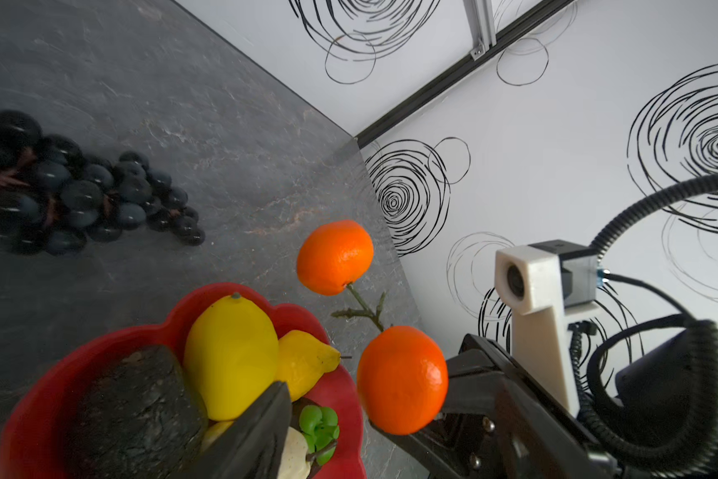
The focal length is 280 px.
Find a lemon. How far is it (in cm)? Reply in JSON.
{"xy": [309, 358], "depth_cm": 25.0}
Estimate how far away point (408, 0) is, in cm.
56.3
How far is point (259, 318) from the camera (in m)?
0.212
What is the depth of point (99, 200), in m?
0.175
